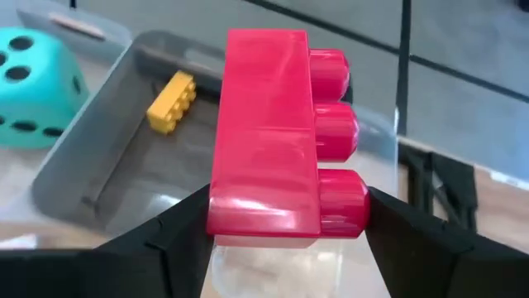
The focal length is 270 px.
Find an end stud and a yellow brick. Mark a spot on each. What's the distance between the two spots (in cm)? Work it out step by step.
End stud: at (343, 199), depth ≈ 9.3 cm
Yellow brick: at (172, 101), depth ≈ 28.7 cm
Gap in the image plane ≈ 14.3 cm
Depth gap = 28.7 - 9.3 = 19.4 cm
Distance = √(gap in the image plane² + depth gap²) = √(14.3² + 19.4²) = 24.1 cm
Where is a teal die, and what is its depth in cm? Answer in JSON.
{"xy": [30, 91], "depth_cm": 21.2}
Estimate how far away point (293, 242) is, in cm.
9.2
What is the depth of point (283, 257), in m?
0.274
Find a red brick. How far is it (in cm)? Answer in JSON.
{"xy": [269, 132], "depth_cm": 10.0}
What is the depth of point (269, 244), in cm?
9.6
